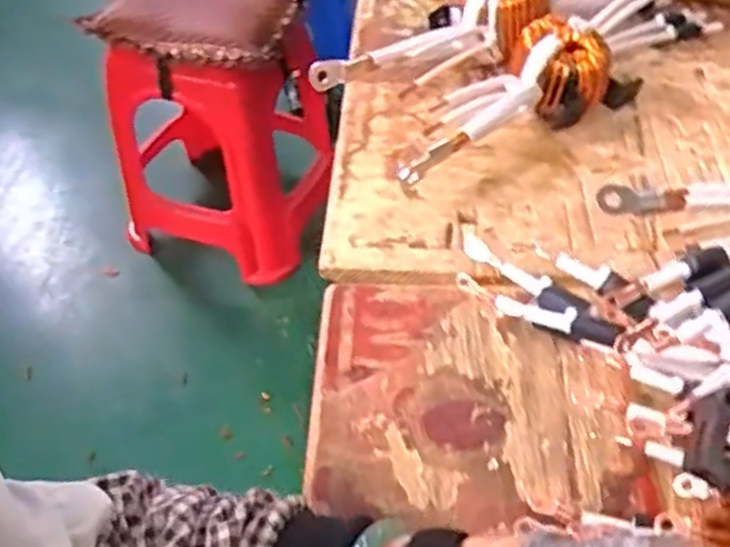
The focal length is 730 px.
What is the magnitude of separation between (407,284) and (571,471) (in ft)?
0.569

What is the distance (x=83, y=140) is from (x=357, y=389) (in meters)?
1.469

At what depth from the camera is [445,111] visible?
1.922 feet

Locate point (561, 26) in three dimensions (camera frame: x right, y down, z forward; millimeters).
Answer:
(170, -213, 631)

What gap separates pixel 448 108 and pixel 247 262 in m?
0.971

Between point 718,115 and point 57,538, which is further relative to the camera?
point 718,115

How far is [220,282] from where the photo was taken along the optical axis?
1.536 m

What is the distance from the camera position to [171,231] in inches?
60.35

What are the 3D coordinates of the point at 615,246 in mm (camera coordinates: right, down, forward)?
(189, -21, 537)

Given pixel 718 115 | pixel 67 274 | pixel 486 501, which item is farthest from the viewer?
pixel 67 274

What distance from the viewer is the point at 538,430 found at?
0.427 meters

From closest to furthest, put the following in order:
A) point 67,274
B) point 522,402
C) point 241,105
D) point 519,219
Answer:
point 522,402
point 519,219
point 241,105
point 67,274

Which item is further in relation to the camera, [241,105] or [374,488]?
[241,105]

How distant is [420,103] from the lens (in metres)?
0.662

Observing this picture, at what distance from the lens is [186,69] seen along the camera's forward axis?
127.1cm

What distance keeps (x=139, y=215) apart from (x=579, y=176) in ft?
3.747

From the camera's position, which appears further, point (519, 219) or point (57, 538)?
point (519, 219)

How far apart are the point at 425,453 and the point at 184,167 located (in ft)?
4.903

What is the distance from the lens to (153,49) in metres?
1.271

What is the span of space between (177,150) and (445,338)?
1416 mm

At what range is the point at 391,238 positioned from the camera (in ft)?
1.789

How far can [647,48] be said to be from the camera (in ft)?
2.407

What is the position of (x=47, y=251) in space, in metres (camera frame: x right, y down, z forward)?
(-0.661, -0.043, 1.627)
